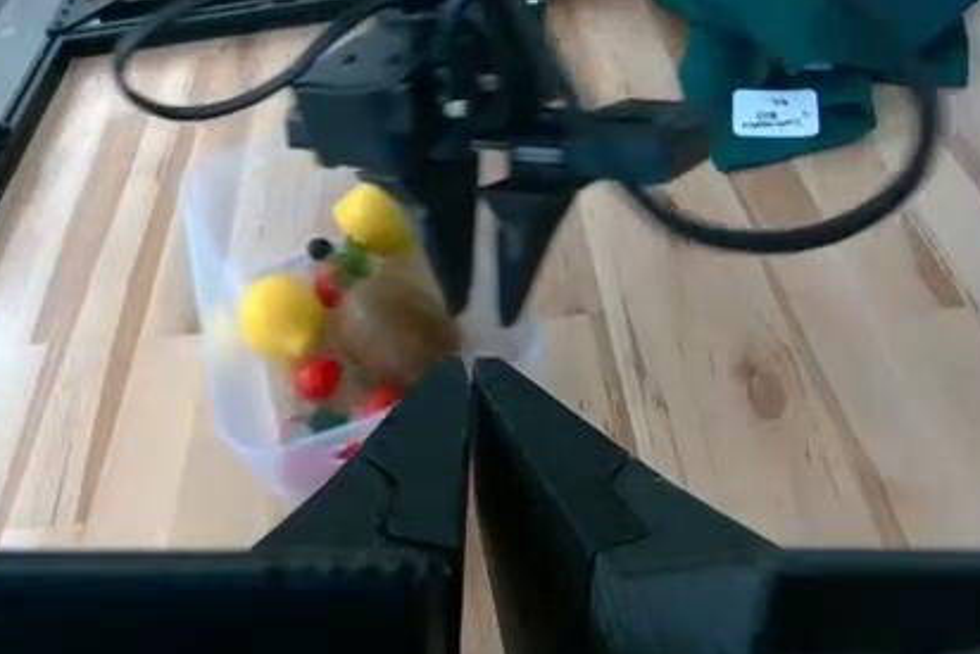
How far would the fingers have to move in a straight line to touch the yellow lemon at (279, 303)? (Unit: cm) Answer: Approx. 28.5 cm
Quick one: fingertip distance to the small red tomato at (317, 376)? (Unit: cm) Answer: Approx. 27.3 cm
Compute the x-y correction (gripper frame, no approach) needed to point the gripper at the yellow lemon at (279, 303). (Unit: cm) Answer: Left 7.6 cm, down 9.4 cm
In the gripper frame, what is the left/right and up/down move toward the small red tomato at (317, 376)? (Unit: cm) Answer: Left 5.6 cm, down 12.4 cm
